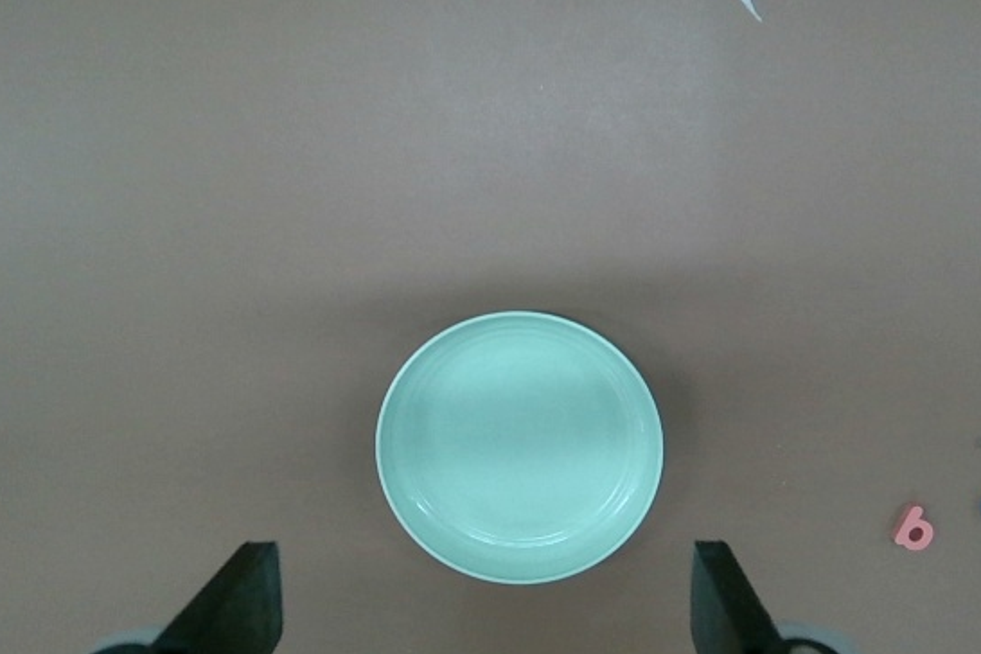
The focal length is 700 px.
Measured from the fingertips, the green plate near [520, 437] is 337 mm away.
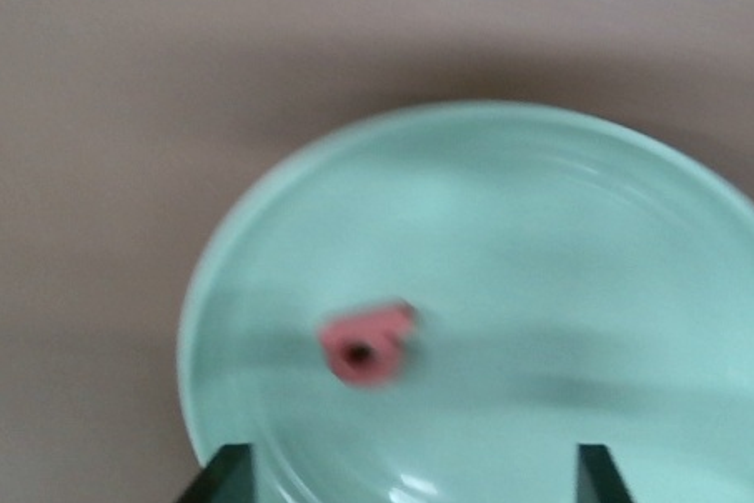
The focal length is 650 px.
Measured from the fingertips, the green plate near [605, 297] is 77 mm away.
